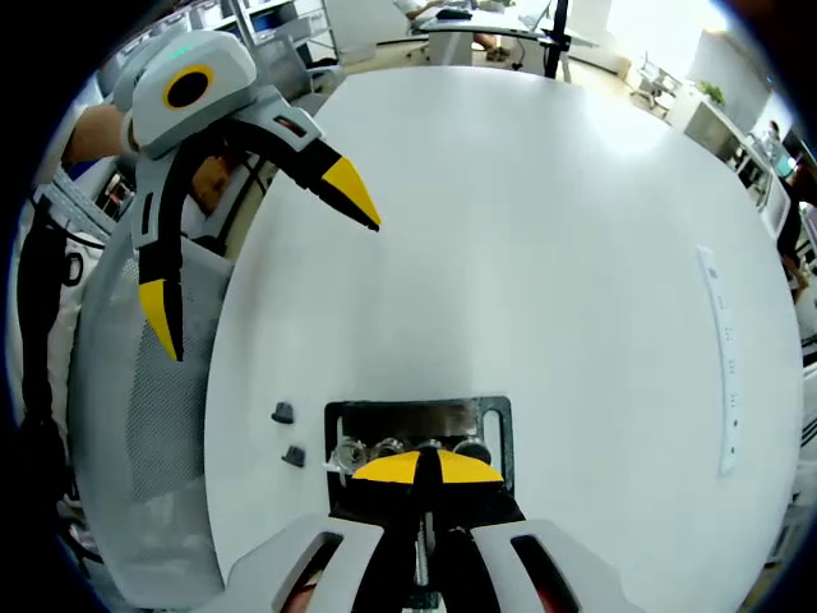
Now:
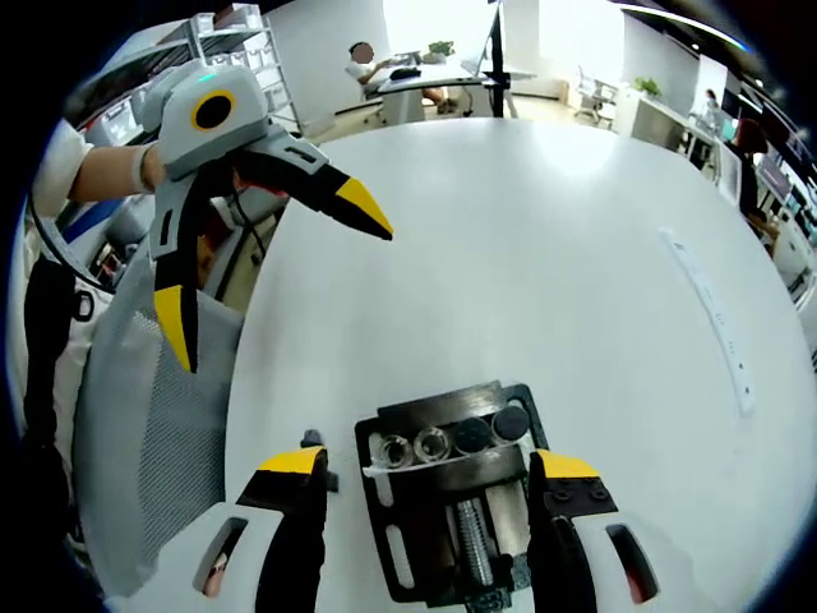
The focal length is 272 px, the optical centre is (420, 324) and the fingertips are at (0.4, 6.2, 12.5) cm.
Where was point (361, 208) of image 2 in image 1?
[348, 196]
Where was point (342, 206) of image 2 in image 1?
[328, 190]
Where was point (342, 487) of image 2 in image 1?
[307, 463]
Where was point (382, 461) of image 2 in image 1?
[339, 462]
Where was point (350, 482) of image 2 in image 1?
[315, 461]
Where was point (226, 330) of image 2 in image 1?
[215, 277]
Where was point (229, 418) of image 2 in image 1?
[212, 370]
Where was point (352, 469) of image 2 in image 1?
[319, 449]
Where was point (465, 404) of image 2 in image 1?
[433, 420]
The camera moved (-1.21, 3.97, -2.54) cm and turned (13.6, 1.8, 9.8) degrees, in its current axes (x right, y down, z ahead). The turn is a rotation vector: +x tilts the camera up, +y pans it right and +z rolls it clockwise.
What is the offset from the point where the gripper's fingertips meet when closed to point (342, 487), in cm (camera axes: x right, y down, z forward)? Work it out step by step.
Same point in image 1: (307, 463)
Lens distortion: large, but it mostly cancels out here
Without the rotation = (307, 463) rotated by (-13.6, -1.8, -9.8) degrees = (311, 584)
Shift in y = 584 − 487 = 97 px
Pixels from centre = 584 − 324 = 260 px
Depth = (focal length × move down − pixels from centre × move ahead) ÷ shift = (272 × 3.97 − 260 × (-2.54)) ÷ 97 = (1079.84 − (-660.4)) ÷ 97 = 1740.24 ÷ 97 = 17.9 cm
Right of the camera ≈ -6.2 cm
Down from the camera ≈ 12.7 cm
Offset = (right, down, depth) − fingertips = (-6.2, 12.7, 17.9) − (0.4, 6.2, 12.5) = (-6.6, 6.5, 5.4) cm
Would closing now pinch that exact spot? no
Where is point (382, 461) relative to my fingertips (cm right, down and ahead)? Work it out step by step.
Same point in image 1: (339, 462)
Lens distortion: large, but it mostly cancels out here
Without the rotation = (339, 462) rotated by (-13.6, -1.8, -9.8) degrees = (350, 574)
Shift in y = 574 − 461 = 113 px
Pixels from centre = 574 − 324 = 250 px
Depth = (focal length × move down − pixels from centre × move ahead) ÷ shift = (272 × 3.97 − 250 × (-2.54)) ÷ 113 = (1079.84 − (-635)) ÷ 113 = 1714.84 ÷ 113 = 15.2 cm
Right of the camera ≈ -2.4 cm
Down from the camera ≈ 8.5 cm
Offset = (right, down, depth) − fingertips = (-2.4, 8.5, 15.2) − (0.4, 6.2, 12.5) = (-2.8, 2.3, 2.7) cm
Would closing now pinch that exact spot? no
